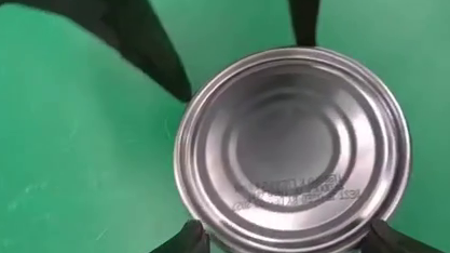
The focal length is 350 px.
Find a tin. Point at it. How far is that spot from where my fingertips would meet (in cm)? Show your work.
Where the fingertips would meet: at (285, 239), depth ≈ 11.0 cm
Tin: at (294, 138), depth ≈ 11.3 cm
Ahead = object depth − fingertip depth = 11.3 − 11.0 = 0.3 cm
Right of the fingertips ≈ 0.3 cm
Down from the fingertips ≈ -3.2 cm
Total distance = √(ahead² + right² + down²) = √(0.3² + 0.3² + (-3.2)²) = 3.2 cm
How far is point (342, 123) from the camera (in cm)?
11.2
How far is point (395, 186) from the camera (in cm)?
10.6
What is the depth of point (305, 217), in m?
0.105
